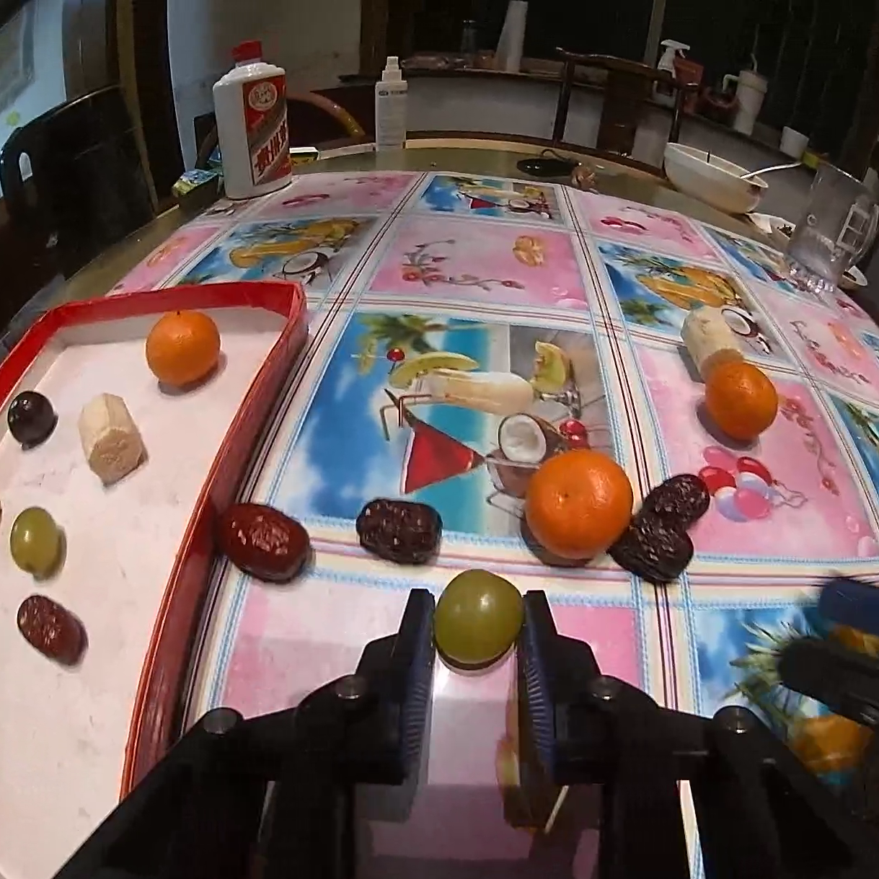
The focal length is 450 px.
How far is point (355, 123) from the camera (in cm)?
109.4
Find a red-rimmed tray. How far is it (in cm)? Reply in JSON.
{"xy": [252, 314], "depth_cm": 18.7}
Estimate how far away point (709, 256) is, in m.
0.328
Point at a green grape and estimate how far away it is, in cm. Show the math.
Pixel: (480, 606)
Edge pixels: (437, 604), (516, 636)
Size in the image = √((516 − 437)² + (636 − 604)²) = 85 px
True size ≈ 2.2 cm
Distance from the camera = focal length × true size / size in the image = 450 × 2.2 / 85 = 11.6 cm
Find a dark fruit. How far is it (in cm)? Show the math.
Pixel: (400, 532)
Edge pixels: (355, 524), (440, 538)
Size in the image = √((440 − 355)² + (538 − 524)²) = 86 px
True size ≈ 2.6 cm
Distance from the camera = focal length × true size / size in the image = 450 × 2.6 / 86 = 13.6 cm
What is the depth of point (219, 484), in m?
0.124
